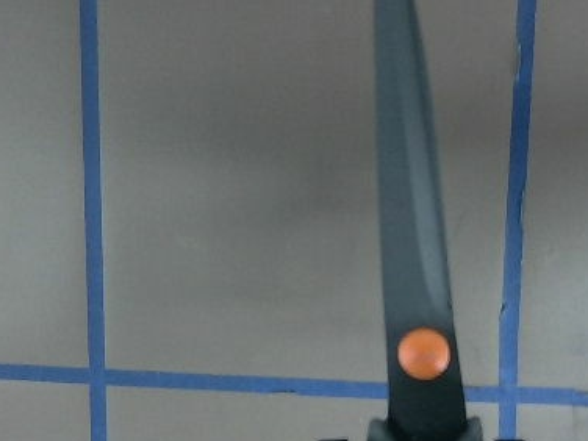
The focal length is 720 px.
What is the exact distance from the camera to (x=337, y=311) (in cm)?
41.6

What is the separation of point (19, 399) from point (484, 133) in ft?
1.042

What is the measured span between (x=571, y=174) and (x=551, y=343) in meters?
0.097

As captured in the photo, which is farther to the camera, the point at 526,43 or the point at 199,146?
the point at 199,146

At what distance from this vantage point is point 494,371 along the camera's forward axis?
0.406 meters

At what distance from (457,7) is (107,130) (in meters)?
0.208

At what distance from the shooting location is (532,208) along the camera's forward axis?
39.2cm

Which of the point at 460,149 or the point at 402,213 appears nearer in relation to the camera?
the point at 402,213

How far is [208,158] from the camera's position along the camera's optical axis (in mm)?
417

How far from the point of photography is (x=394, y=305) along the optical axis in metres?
0.145

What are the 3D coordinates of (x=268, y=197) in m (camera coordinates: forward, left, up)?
(0.414, 0.014, 0.013)

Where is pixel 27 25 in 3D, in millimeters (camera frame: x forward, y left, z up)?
(424, 149, 110)

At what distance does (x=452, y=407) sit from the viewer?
0.140 m

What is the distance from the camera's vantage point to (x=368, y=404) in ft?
1.379

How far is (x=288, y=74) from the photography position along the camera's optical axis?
40.4 cm

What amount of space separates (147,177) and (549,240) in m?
0.230

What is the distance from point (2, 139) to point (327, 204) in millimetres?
191

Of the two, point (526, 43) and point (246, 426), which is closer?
point (526, 43)

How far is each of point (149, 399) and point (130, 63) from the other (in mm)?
196

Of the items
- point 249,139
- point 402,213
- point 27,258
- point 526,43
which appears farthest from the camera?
point 27,258

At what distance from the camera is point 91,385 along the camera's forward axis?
0.446 metres

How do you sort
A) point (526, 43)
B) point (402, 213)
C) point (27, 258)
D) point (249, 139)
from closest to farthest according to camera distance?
point (402, 213)
point (526, 43)
point (249, 139)
point (27, 258)

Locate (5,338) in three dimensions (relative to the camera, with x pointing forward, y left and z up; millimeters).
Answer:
(451, 171, -71)
